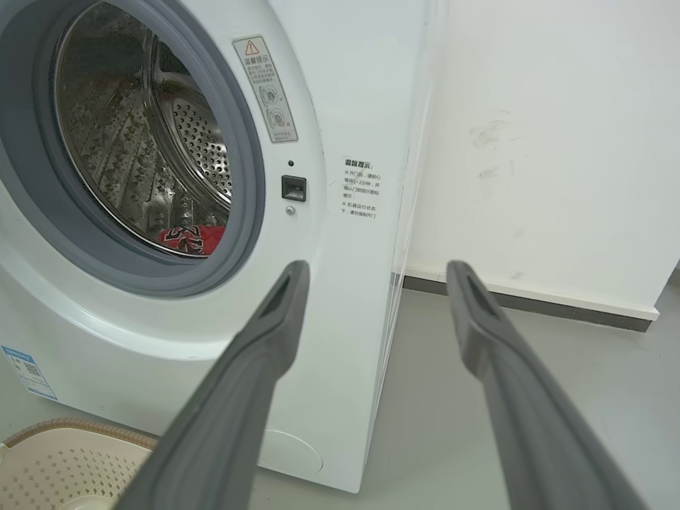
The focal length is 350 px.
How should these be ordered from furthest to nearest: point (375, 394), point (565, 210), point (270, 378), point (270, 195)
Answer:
1. point (565, 210)
2. point (375, 394)
3. point (270, 195)
4. point (270, 378)

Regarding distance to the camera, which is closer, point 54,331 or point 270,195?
point 270,195

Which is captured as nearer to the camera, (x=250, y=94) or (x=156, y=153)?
(x=250, y=94)

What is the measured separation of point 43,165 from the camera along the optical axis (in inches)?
17.84

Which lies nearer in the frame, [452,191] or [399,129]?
[399,129]

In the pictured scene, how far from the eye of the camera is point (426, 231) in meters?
0.937

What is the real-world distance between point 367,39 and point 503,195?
715 millimetres

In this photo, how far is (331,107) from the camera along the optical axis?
25.9cm

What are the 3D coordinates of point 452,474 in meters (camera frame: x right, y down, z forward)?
(0.187, 0.368, 0.564)

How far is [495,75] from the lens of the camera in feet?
2.376

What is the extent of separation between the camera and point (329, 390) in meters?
0.414

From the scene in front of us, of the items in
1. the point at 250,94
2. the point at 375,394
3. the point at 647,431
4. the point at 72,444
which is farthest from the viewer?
the point at 647,431

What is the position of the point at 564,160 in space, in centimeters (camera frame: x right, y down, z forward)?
(52.1, -22.1, 75.6)

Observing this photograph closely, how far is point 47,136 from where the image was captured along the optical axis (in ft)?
1.510

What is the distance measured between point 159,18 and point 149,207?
1.645 feet

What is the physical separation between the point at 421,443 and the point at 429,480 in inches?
2.58

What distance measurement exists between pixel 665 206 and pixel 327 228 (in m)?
0.892

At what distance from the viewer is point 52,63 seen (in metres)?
0.424

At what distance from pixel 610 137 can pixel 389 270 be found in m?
0.735

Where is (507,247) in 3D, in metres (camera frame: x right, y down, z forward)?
(0.444, -0.020, 0.886)

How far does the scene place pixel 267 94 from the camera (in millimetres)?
288

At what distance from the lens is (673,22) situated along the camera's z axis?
1.922ft

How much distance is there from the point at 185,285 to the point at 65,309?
21.0cm
